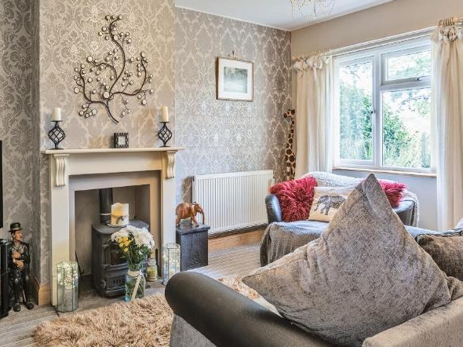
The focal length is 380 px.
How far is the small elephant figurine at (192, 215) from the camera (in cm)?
370.7
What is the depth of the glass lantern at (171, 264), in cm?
327.3
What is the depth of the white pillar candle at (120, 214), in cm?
317.4
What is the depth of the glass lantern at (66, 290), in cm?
276.0
